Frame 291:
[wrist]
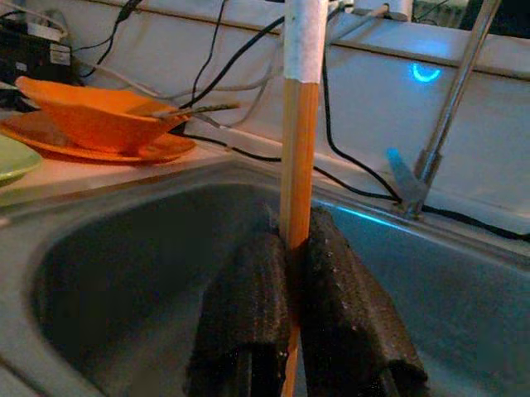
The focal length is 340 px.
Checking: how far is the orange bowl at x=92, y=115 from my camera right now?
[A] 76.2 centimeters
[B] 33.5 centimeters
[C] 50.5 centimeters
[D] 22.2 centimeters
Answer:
[B]
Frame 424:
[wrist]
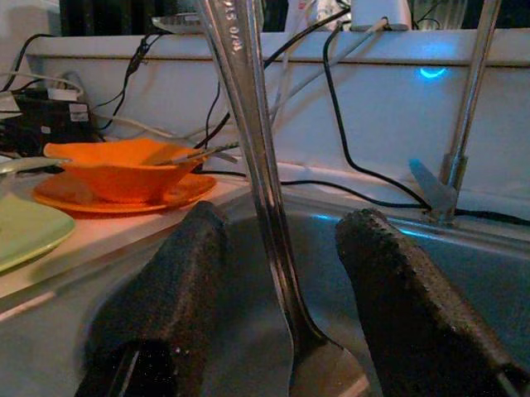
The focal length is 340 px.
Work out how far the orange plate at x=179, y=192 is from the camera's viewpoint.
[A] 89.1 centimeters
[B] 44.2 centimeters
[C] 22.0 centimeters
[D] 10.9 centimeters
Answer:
[B]
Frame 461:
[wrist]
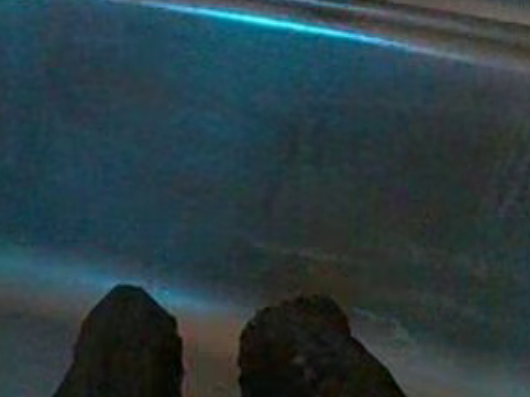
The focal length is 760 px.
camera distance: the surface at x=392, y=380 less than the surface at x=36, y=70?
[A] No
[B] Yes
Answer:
[B]
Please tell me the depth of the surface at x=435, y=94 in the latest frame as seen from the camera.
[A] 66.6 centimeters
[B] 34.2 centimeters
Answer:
[B]
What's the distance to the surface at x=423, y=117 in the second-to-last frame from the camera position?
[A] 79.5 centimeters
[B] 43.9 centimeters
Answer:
[B]
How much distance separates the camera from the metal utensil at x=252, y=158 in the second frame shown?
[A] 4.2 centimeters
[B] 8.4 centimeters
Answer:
[B]
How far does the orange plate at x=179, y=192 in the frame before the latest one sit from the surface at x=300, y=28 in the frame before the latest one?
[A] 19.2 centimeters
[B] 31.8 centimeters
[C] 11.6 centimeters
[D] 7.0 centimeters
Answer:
[B]
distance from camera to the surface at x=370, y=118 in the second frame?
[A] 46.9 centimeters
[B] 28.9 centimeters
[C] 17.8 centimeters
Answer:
[A]
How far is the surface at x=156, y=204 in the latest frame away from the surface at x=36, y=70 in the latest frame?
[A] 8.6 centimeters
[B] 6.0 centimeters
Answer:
[A]
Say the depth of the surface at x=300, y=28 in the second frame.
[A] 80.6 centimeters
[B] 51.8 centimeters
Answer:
[B]
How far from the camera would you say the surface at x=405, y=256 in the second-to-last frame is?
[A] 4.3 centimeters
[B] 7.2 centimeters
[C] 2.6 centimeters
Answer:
[B]
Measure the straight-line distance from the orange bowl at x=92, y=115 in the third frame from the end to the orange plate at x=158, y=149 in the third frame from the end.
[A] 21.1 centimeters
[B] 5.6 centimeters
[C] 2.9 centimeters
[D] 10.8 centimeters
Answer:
[D]
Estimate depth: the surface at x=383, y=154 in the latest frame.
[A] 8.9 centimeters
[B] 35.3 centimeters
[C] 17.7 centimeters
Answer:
[B]
